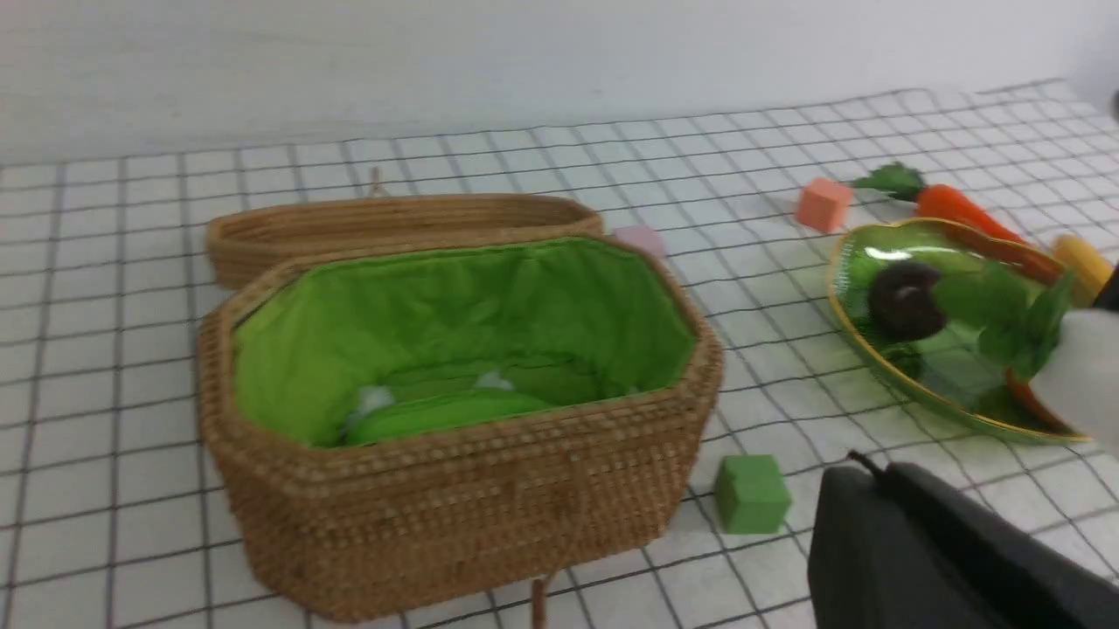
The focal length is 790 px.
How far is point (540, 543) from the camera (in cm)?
41.5
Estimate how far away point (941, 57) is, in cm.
101.9
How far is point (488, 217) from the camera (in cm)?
64.7
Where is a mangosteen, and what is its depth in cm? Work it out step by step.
Position in the image: (907, 315)
Edges: (900, 262), (911, 341)
Apparent size = √((911 − 900)² + (341 − 262)²) = 80 px
Real size ≈ 6.2 cm
Distance = focal length × real size ÷ apparent size = 790 × 6.2 ÷ 80 = 61.2 cm
